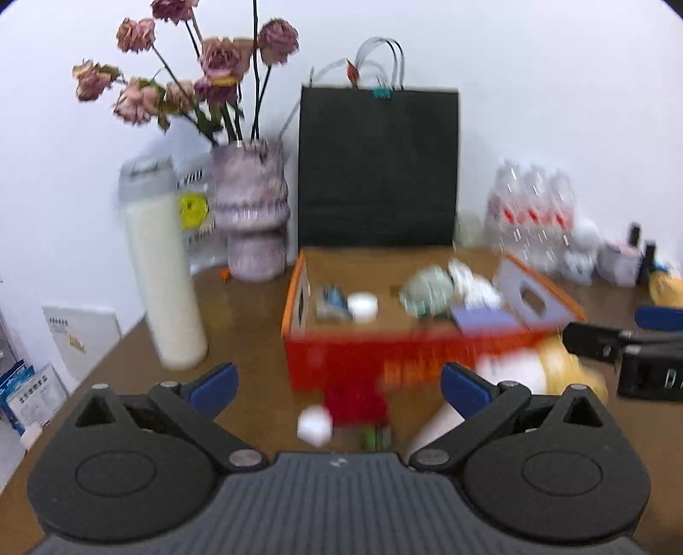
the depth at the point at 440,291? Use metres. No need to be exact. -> 0.43
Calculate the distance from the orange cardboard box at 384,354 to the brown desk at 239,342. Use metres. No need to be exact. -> 0.19
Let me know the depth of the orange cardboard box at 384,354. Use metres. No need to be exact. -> 0.28
